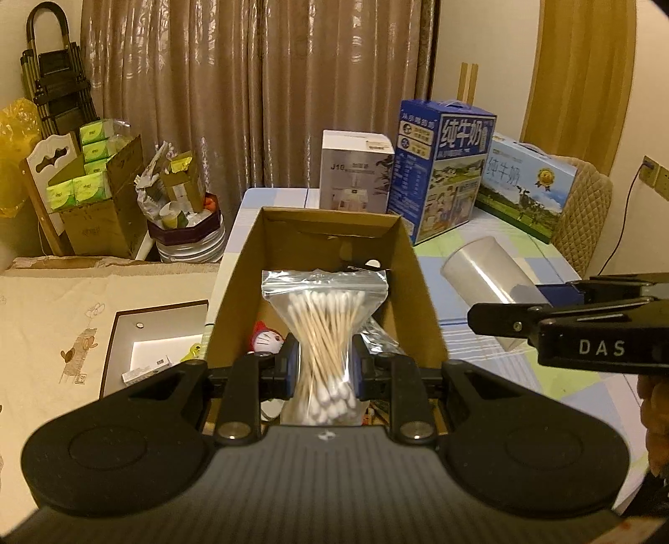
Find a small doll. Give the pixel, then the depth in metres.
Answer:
[268,339], 0.360 metres

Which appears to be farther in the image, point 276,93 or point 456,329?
point 276,93

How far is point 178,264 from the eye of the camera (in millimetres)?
946

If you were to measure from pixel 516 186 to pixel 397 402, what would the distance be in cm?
80.2

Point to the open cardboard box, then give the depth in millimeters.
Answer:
(422, 301), 334 millimeters

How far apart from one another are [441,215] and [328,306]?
0.535m

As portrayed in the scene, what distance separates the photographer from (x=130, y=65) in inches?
45.41

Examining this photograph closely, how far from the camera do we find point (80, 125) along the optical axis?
46.95 inches

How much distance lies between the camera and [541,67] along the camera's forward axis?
1.907 feet

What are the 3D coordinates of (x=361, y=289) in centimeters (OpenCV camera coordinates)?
(1.9, 1.4, 17.2)

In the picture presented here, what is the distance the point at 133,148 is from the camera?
102.4 cm

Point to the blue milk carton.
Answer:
[443, 168]

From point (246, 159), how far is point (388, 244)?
1.301 m

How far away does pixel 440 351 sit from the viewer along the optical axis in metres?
0.270

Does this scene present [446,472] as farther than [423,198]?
No

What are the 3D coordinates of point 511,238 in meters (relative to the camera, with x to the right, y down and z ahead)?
(0.459, -0.064, 0.677)

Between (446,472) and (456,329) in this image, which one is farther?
(456,329)

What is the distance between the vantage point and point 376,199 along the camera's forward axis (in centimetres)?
59.7

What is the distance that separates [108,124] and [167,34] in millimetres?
567

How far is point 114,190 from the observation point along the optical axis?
86.4 cm
